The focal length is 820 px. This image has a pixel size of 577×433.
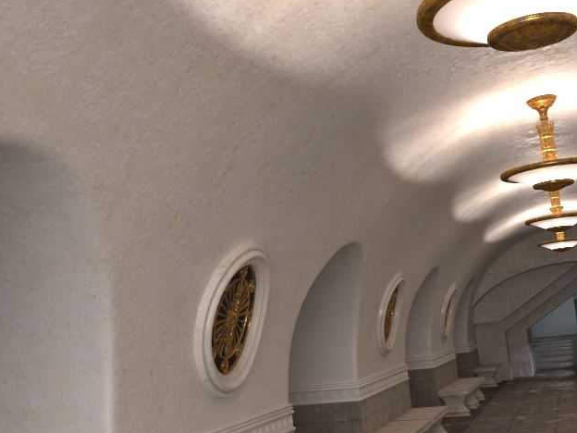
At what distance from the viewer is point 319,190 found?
23.8 ft

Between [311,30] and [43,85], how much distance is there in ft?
6.25

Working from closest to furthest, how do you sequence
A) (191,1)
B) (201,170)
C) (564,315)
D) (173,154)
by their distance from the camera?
(191,1), (173,154), (201,170), (564,315)

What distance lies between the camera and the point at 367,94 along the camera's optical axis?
637 cm

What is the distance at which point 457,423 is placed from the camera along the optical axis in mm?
14933

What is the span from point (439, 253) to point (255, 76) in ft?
32.4

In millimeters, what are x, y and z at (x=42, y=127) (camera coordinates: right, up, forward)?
(-1108, 401, 3698)

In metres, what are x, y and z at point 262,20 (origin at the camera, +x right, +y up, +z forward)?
(-0.14, 1.07, 4.50)

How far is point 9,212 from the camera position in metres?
4.44

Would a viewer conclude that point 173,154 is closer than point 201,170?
Yes

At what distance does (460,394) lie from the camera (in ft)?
52.3

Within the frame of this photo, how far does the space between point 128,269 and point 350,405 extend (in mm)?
6260

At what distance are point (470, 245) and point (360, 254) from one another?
7409mm

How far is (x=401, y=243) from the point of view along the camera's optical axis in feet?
37.2

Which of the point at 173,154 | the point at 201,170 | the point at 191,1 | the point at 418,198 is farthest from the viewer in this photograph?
the point at 418,198

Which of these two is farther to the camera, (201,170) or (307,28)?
(201,170)

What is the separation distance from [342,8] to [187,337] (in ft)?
8.28

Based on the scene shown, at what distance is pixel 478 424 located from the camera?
14.5m

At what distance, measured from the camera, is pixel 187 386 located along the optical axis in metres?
5.89

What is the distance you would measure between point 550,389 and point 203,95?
1705cm

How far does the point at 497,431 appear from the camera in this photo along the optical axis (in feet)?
43.8

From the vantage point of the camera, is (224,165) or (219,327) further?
(219,327)

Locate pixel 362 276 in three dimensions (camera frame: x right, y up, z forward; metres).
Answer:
(0.91, -0.74, 10.17)
